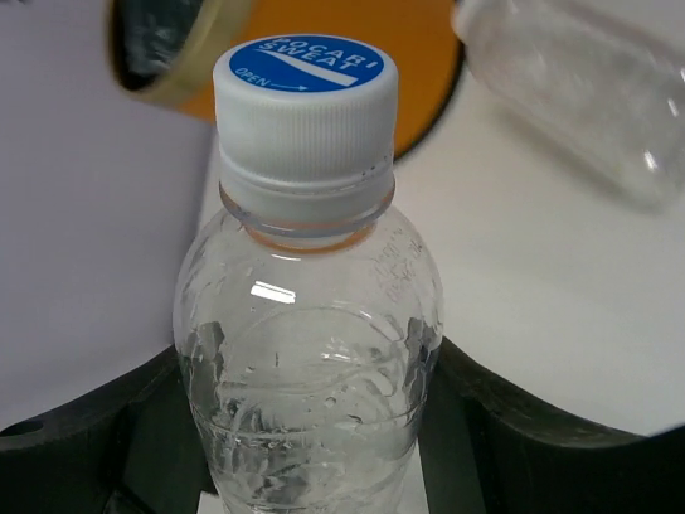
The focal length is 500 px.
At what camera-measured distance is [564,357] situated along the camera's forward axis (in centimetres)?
40.1

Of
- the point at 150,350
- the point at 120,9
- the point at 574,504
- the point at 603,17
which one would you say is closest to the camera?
the point at 574,504

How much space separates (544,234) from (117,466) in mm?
406

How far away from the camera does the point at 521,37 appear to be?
0.394 meters

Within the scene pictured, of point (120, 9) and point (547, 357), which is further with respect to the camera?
point (120, 9)

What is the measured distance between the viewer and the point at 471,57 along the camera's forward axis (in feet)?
1.482

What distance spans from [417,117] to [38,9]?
504mm

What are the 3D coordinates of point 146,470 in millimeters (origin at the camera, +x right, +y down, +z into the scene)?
(-34, 37, 83)

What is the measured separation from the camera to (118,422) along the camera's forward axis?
0.250 ft

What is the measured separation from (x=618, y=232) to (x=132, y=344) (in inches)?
28.76

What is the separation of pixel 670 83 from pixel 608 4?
0.429ft

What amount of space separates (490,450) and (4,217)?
2.460 feet

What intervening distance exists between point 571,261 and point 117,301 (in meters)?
0.665

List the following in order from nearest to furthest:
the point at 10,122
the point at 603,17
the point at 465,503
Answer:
the point at 465,503
the point at 603,17
the point at 10,122

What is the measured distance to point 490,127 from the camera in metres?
0.463

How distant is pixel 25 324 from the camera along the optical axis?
27.47 inches

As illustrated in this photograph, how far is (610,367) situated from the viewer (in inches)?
14.83

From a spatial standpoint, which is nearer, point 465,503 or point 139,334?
point 465,503

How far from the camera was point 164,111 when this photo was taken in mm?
757

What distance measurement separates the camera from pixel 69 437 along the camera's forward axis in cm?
6.6

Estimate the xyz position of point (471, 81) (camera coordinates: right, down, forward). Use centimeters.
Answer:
(12.4, -16.9, 48.1)

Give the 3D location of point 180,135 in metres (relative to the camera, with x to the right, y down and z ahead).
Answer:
(-0.256, -0.192, 0.784)

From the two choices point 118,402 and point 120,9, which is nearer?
point 118,402
